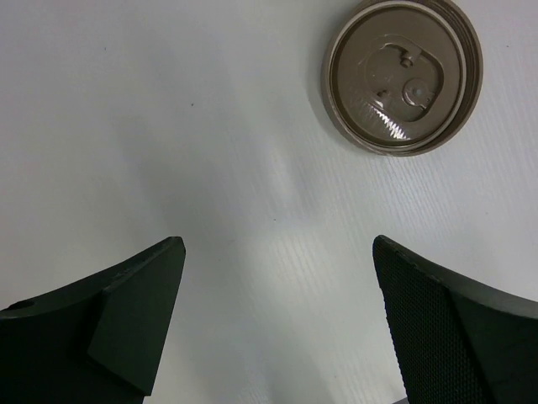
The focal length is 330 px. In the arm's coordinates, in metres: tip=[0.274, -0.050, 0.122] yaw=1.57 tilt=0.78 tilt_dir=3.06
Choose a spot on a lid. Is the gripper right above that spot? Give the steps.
Lid: at (402, 69)
Going straight down, the gripper lands at: (266, 215)
Offset right in the image: about 0.102 m
Offset up in the image: about 0.109 m
Image right, in the arm's axes = (cos(yaw), sin(yaw)) = (cos(1.57), sin(1.57)) = (0.001, 1.000)
Image up, in the arm's axes = (-sin(yaw), cos(yaw)) = (-1.000, 0.001)
Move = offset right * image right + offset up * image up = 0.102 * (0.001, 1.000) + 0.109 * (-1.000, 0.001) = (-0.109, 0.102) m
New position = tip + move = (0.274, -0.050) + (-0.109, 0.102) = (0.165, 0.052) m
Length of the move = sqrt((-0.109)^2 + 0.102^2) = 0.149 m
Lined up (within 0.02 m)? 0.149 >= 0.02, so no
